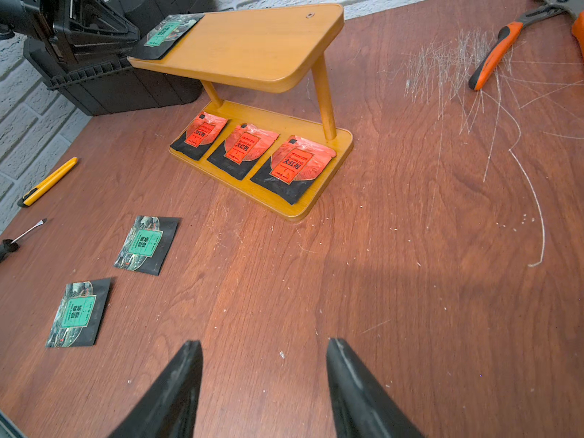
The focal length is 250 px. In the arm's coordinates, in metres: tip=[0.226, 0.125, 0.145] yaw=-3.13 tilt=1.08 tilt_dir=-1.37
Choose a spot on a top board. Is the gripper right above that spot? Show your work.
Top board: at (250, 45)
Where the gripper would land: (320, 374)
Error right in the picture ≈ -0.017 m
Error up in the picture ≈ 0.239 m
Picture right, in the arm's axes = (cos(yaw), sin(yaw)) = (cos(-3.13), sin(-3.13)) = (-1.000, -0.012)
Picture up, in the arm's axes = (-sin(yaw), cos(yaw)) = (0.012, -1.000)
Move = error right · picture right + error up · picture up = -0.017 · (-1.000, -0.012) + 0.239 · (0.012, -1.000) = (0.020, -0.239) m
New position = tip + move = (0.226, 0.125) + (0.020, -0.239) = (0.246, -0.114) m
Distance to move = √(0.020² + (-0.239)²) = 0.240 m
Lined up (within 0.02 m)? 0.240 ≥ 0.02, so no
